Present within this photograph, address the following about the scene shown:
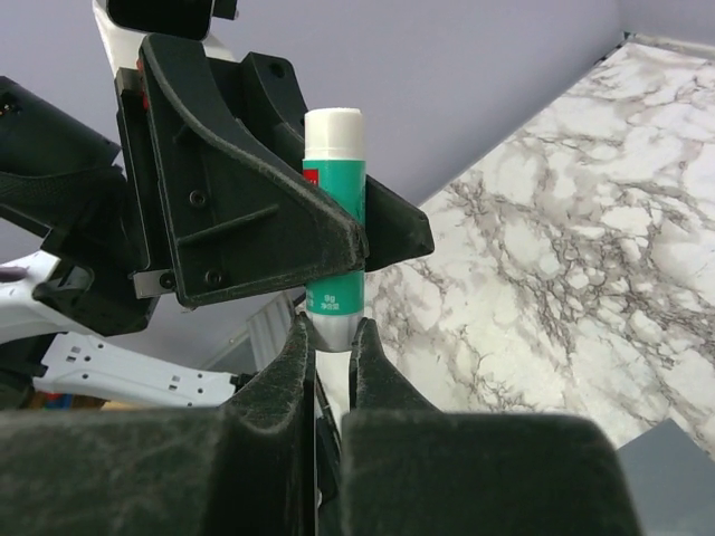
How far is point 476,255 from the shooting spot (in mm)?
627

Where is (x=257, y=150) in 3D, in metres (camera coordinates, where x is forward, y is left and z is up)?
(0.139, 0.033, 0.038)

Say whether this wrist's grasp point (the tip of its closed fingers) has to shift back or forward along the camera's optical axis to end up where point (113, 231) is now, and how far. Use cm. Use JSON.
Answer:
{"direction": "forward", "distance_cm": 9.6}

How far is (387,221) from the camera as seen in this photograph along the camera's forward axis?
13.7 centimetres

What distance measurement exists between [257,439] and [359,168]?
0.323 ft

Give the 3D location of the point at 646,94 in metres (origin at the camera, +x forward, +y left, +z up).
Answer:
(0.619, -0.408, 0.253)

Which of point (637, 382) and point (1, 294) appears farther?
point (637, 382)

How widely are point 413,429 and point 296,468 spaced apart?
0.044 m

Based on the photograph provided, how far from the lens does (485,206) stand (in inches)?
26.34

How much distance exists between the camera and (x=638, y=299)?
469mm

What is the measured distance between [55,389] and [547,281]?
0.559 m

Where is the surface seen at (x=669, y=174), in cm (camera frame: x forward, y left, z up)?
(53.0, -37.8, 11.8)

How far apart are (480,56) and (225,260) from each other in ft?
2.175

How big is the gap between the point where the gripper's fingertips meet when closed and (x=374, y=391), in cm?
6.5

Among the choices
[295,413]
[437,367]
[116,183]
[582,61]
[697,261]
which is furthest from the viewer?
[582,61]

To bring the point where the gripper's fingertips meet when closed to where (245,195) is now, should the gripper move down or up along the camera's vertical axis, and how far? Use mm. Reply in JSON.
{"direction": "up", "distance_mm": 44}

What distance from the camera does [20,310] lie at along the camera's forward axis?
32.2cm

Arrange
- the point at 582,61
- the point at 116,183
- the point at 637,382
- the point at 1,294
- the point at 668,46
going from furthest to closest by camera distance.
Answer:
the point at 582,61 → the point at 668,46 → the point at 637,382 → the point at 1,294 → the point at 116,183

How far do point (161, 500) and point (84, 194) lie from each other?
24.5 centimetres

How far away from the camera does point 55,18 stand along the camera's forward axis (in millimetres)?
485

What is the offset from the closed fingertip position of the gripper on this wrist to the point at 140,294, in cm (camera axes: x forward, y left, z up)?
(1.2, 7.6, 1.1)

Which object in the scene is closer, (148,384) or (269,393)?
(269,393)

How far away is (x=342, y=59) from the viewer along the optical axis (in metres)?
0.614

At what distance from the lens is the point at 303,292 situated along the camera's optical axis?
81.8cm

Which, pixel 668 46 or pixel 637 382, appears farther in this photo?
pixel 668 46

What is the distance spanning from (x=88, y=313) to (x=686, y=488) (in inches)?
18.97

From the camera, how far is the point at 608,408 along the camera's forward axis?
42.7 centimetres
